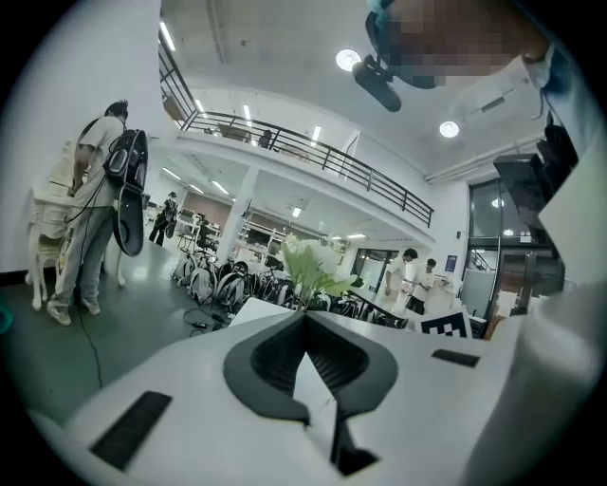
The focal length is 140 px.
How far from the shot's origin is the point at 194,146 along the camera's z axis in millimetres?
2431

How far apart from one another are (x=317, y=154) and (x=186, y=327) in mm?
4021

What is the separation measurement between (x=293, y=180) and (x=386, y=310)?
2707 mm

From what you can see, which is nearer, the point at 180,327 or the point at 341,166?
the point at 180,327

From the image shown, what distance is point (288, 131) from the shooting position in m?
2.899

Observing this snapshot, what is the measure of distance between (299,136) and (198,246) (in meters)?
4.095

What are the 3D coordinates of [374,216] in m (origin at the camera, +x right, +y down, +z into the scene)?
(1.671, -0.594, 3.125)

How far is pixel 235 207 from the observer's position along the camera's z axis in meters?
2.577

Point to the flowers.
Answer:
[308, 267]

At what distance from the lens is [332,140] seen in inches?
187.71

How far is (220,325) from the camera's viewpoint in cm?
121.6

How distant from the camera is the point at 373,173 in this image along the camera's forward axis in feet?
10.830

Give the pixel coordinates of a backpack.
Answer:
(120, 167)

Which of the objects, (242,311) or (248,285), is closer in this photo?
(242,311)

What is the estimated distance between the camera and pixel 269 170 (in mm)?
2712

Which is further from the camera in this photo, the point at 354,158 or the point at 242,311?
the point at 354,158

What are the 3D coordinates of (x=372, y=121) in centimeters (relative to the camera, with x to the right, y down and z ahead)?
(195.6, -339.2, 309.4)

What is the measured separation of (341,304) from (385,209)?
2.356 metres

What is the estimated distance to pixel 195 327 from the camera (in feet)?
3.428
